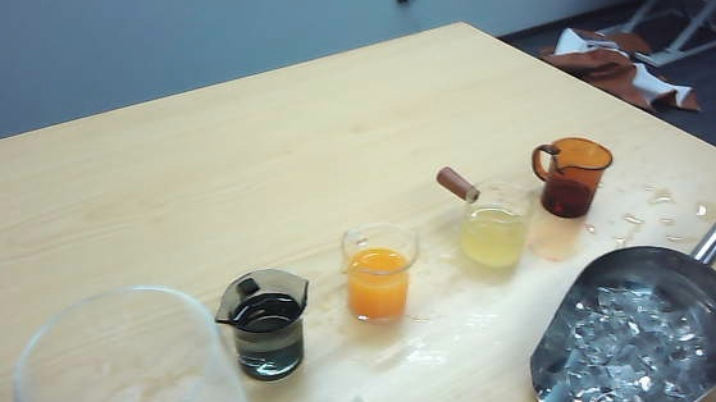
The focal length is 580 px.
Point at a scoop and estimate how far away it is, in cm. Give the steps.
Position in the image: (646, 345)
Opposite edges: (616, 250), (715, 387)
Span in the image = √((715 − 616)² + (387 − 250)²) = 169 px
Physical span ≈ 12.2 cm
Depth = focal length × physical span ÷ span in the image = 580 × 12.2 ÷ 169 = 41.9 cm
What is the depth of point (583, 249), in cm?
54.9
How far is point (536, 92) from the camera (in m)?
0.79
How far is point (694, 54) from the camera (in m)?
2.79
